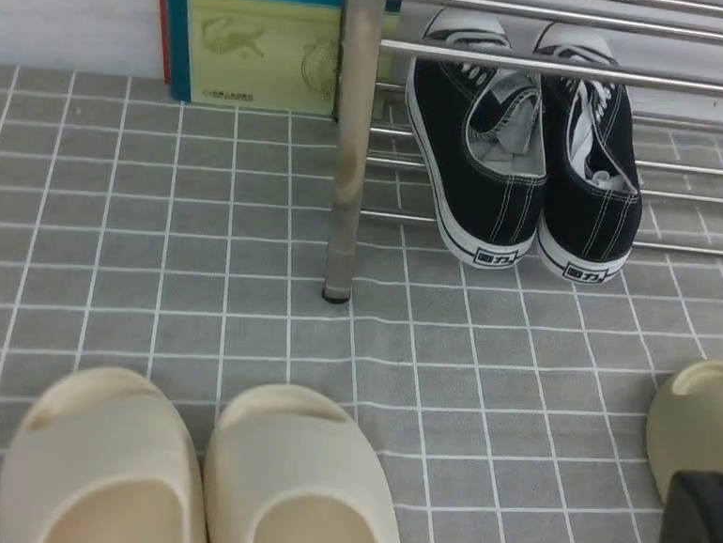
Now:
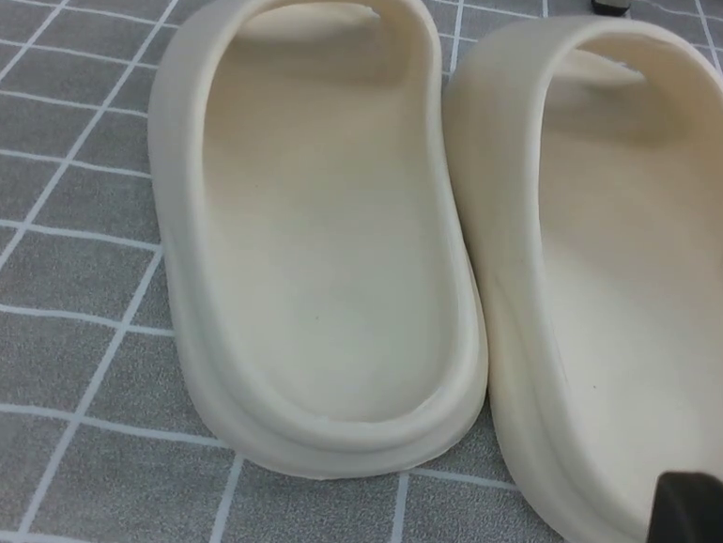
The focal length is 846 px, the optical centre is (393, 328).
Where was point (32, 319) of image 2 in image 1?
out of view
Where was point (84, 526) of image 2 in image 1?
out of view
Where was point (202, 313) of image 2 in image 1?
out of view
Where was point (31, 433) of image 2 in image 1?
out of view
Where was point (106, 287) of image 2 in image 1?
out of view
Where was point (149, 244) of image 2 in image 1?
out of view
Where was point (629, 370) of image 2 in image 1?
out of view
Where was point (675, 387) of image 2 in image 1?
out of view
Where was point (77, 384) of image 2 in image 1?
out of view
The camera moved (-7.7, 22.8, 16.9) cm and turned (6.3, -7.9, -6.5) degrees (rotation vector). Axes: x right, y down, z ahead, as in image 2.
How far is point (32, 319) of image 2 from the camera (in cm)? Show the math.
Same point in image 1: out of view, so can't triangulate
Depth ≈ 26.8 cm
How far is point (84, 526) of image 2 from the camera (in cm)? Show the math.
Same point in image 1: out of view, so can't triangulate
Depth ≈ 22.1 cm
